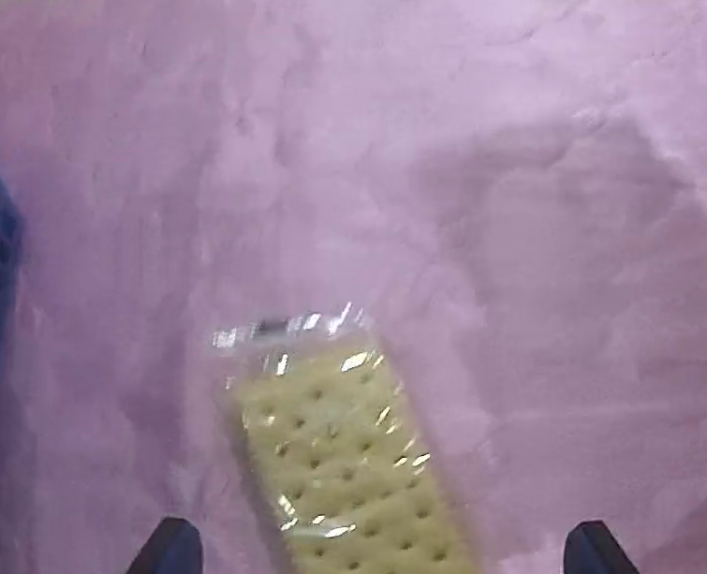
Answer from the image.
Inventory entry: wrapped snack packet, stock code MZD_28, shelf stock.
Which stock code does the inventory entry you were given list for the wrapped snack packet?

The stock code listed is MZD_28.

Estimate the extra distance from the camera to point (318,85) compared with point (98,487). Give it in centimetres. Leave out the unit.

6.5

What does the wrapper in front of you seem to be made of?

It seems to be made of clear, shiny plastic.

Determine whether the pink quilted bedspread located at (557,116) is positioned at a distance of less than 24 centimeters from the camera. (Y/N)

Y

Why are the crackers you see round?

They aren't round; they look straight-sided.

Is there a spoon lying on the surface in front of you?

No, there is no spoon in view.

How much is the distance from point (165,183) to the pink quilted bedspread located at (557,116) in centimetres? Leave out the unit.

13.1

